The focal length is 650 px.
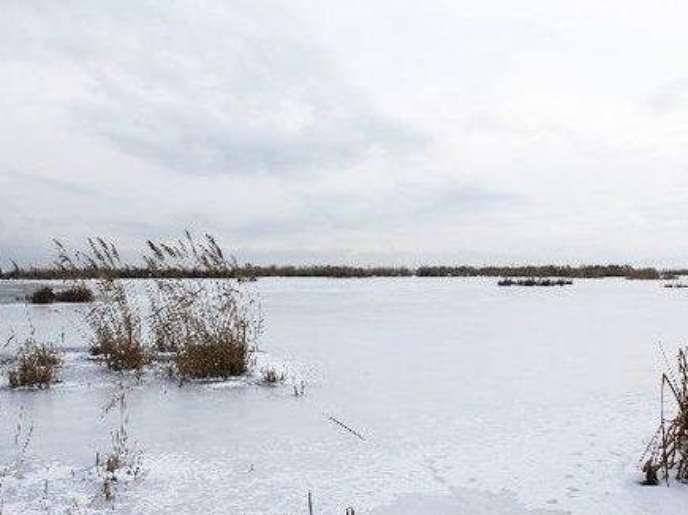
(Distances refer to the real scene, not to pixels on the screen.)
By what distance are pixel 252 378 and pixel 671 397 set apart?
4.30m

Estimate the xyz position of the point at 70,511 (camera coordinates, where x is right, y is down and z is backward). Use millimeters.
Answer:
(-1444, 1340, -3368)

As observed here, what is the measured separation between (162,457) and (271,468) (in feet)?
2.65

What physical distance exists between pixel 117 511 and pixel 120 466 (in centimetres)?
67

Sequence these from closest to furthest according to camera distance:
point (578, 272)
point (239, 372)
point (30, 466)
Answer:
point (30, 466) → point (239, 372) → point (578, 272)

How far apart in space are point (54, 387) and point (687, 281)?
94.9ft

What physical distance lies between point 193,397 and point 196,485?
2767 mm

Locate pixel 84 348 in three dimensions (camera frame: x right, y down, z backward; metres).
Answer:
(-3.96, 1.39, -9.79)

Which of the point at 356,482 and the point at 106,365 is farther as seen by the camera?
the point at 106,365

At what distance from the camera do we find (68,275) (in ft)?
31.6

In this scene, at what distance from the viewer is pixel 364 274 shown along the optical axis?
1723 inches

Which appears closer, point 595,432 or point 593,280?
point 595,432

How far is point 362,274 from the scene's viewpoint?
43.7m

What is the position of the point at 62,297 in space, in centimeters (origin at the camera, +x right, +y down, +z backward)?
(-846, 122, -1930)

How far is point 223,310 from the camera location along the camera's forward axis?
8016mm

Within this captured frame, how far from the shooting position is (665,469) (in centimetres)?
365

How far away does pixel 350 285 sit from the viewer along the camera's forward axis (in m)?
30.3

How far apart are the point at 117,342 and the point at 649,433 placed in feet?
19.7

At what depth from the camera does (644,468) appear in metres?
3.68

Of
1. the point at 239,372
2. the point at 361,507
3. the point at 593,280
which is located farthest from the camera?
the point at 593,280

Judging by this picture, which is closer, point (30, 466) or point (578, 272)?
point (30, 466)

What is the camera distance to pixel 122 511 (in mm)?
3356

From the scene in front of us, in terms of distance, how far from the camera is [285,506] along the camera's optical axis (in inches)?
134
